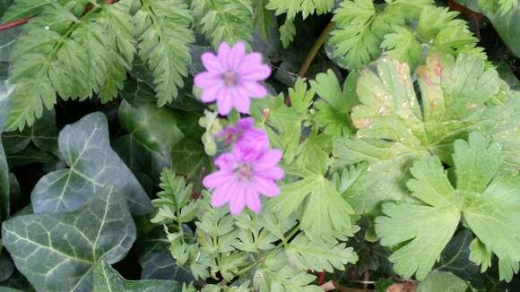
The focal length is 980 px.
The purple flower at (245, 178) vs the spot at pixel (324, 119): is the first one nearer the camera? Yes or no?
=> Yes
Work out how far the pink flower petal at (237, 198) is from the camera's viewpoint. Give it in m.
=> 0.239 meters
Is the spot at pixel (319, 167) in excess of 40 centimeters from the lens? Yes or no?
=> No
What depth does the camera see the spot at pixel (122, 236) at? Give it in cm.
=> 31.1 centimeters
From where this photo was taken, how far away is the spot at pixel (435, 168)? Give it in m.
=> 0.288 meters
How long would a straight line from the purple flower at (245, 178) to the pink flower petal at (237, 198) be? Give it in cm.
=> 0.5 centimeters
